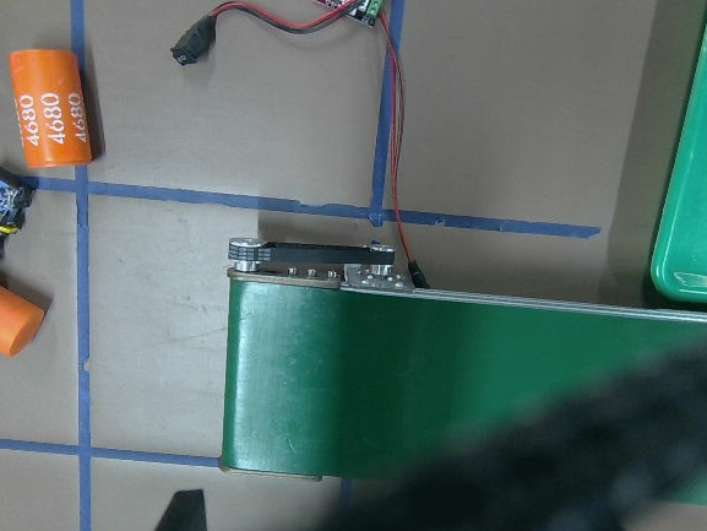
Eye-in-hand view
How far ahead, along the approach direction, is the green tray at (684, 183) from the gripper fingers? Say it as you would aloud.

twenty-nine centimetres

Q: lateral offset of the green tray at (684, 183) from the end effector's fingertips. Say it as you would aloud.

twenty-six centimetres right

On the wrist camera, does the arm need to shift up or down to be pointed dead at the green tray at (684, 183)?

up

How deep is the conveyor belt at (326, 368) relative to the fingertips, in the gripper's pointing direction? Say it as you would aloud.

twenty-six centimetres

